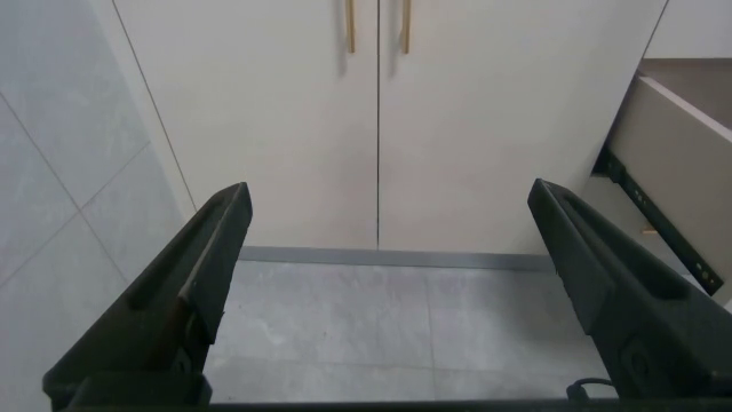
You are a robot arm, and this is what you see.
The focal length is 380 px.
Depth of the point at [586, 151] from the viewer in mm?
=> 705 mm.
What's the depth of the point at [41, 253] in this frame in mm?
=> 523 mm.
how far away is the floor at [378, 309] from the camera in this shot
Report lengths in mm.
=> 929 mm.
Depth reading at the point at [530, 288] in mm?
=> 947 mm.
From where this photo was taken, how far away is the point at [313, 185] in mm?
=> 796 mm.
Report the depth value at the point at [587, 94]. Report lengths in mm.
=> 634 mm.
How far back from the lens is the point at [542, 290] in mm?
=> 944 mm.
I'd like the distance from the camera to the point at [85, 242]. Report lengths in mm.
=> 595 mm.
